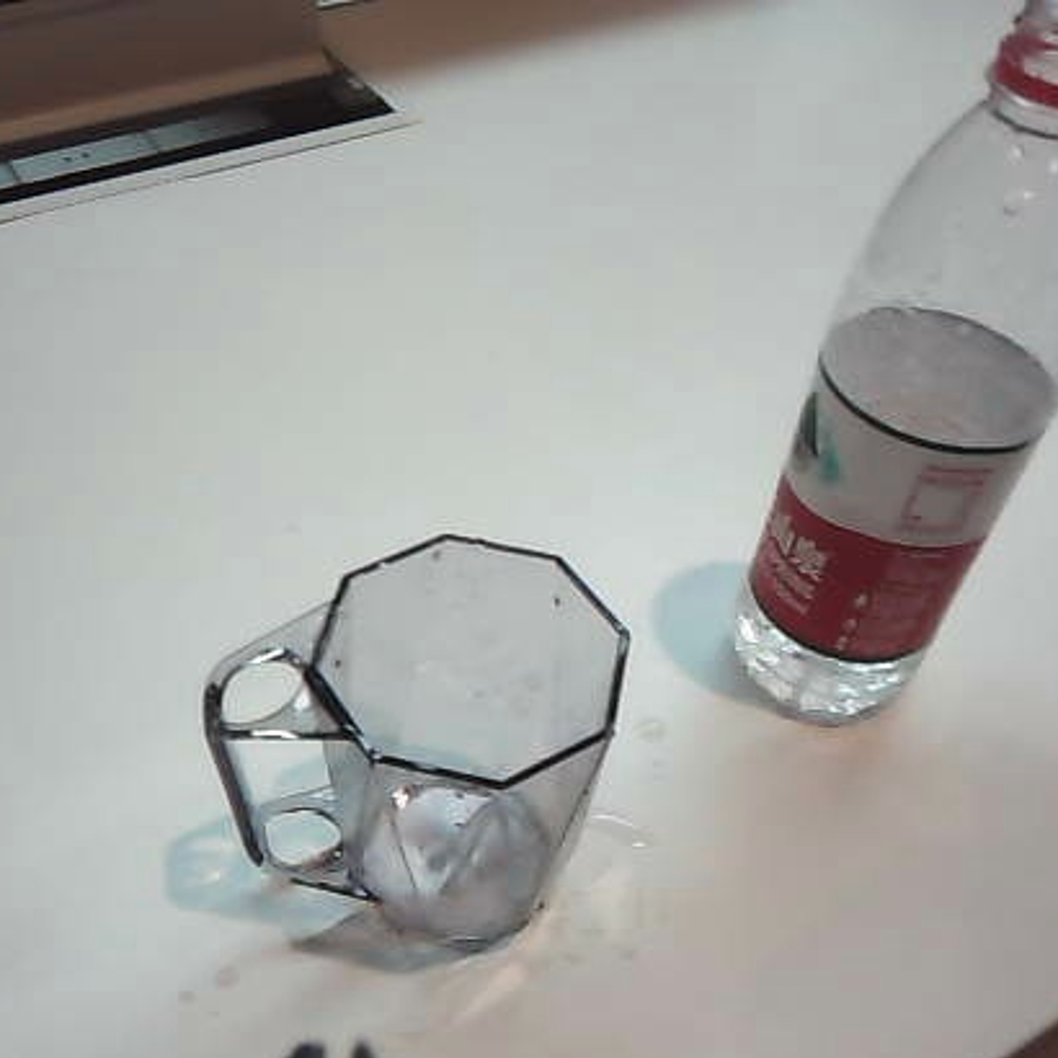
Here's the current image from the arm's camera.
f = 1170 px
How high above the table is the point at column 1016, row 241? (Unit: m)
0.181 m
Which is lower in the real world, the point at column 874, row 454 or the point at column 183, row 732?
the point at column 183, row 732
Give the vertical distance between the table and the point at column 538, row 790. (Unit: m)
0.091 m
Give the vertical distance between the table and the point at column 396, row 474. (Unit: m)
0.000 m
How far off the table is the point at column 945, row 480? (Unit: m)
0.115 m
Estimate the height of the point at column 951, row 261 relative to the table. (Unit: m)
0.173 m
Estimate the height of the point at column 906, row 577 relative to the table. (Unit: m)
0.075 m
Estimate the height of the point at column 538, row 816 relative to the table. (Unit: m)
0.076 m
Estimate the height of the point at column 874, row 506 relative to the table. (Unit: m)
0.101 m
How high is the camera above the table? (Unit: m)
0.332 m
